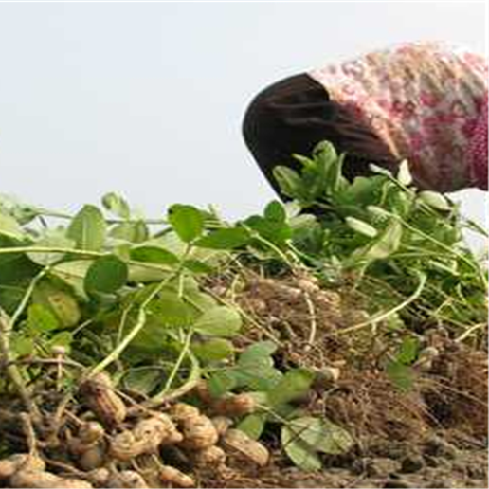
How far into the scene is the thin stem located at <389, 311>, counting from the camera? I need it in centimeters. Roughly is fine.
The thin stem located at <389, 311> sits about 133 cm away.
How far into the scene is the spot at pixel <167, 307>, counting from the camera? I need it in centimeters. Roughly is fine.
The spot at pixel <167, 307> sits about 110 cm away.
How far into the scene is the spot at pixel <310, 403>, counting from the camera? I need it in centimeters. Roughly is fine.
The spot at pixel <310, 403> sits about 116 cm away.
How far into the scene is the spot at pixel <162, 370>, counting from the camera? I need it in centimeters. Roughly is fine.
The spot at pixel <162, 370> sits about 111 cm away.
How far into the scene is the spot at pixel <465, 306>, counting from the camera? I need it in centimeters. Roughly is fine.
The spot at pixel <465, 306> sits about 144 cm away.
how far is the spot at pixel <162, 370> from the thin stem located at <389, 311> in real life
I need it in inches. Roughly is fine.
Looks like 11 in.
